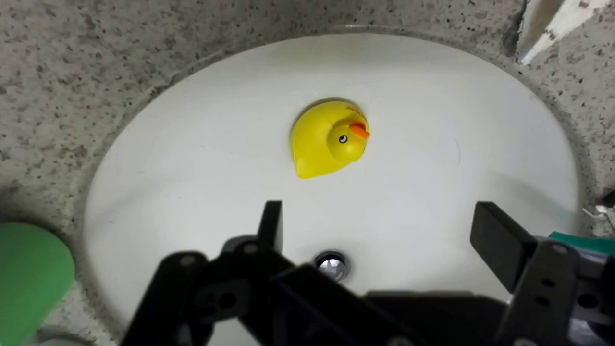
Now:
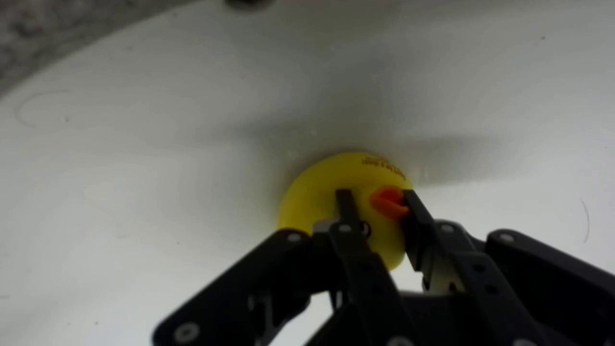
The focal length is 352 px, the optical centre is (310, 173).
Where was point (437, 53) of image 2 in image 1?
[379, 57]
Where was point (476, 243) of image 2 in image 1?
on the gripper
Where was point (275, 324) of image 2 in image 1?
on the gripper
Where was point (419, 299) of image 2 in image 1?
on the gripper
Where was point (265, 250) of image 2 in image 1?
on the gripper
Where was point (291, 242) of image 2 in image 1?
on the gripper
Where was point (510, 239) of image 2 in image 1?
on the gripper
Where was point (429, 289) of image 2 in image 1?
on the gripper
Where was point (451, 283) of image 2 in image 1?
on the gripper
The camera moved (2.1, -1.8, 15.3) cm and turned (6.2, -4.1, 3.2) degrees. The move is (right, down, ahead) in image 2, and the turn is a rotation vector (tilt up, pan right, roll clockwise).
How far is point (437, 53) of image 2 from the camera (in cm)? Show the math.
Same point in image 1: (379, 57)
Lens distortion: small
With the camera's turn undone = (379, 57) rotated by (-6.2, 4.1, -3.2) degrees = (398, 92)
Shift in x = 398 − 437 = -39 px
Pixels from centre = 398 − 310 = 88 px
Depth = (focal length × move right − pixels from centre × move ahead) / shift = (352 × 2.1 − 88 × 15.3) / (-39) = (739.2 − 1346.4) / (-39) = -607.2 / (-39) = 15.6 cm
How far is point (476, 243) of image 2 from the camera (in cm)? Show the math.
Same point in image 1: it moves with the camera, so can't triangulate
Estimated depth ≈ 12.6 cm
